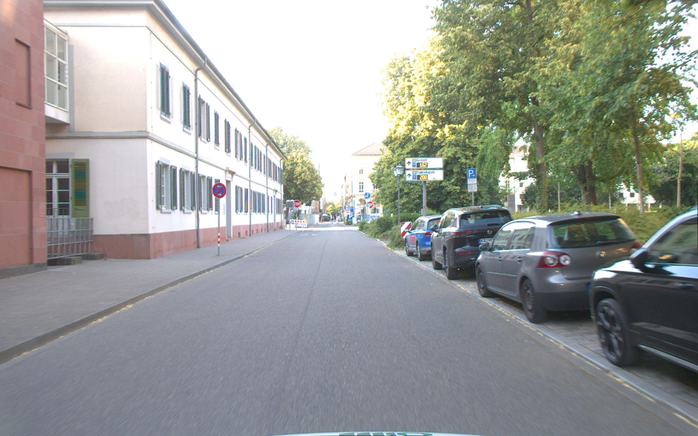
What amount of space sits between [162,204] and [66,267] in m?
5.43

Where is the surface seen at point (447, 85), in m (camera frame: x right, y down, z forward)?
(3.48, -4.60, 21.99)

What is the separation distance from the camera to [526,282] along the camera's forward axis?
8816 millimetres

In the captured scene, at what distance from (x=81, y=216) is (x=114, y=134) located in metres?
2.82

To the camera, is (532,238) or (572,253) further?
(532,238)

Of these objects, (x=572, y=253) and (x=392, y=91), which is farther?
(x=392, y=91)

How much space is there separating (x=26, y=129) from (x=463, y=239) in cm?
1100

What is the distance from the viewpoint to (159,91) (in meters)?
21.2

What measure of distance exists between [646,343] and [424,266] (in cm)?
1218

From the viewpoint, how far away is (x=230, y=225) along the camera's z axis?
117ft

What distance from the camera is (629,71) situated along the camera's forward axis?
12.8 m

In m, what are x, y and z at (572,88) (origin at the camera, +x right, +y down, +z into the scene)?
(5.58, -3.09, 15.05)

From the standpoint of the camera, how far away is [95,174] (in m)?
19.7

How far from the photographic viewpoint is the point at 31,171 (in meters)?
14.9

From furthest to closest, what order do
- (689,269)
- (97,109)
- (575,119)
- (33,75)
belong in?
(97,109) → (33,75) → (575,119) → (689,269)

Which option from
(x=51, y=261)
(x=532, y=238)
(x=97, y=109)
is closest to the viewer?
(x=532, y=238)

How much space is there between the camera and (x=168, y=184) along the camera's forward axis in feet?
73.8

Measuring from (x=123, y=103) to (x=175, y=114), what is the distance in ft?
11.4

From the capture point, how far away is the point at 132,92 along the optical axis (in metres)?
19.8

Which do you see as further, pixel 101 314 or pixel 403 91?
pixel 403 91

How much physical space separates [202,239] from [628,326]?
23816 millimetres

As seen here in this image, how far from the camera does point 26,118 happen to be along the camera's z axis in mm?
14638

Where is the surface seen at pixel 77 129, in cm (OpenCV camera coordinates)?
(-926, -269, 1964)
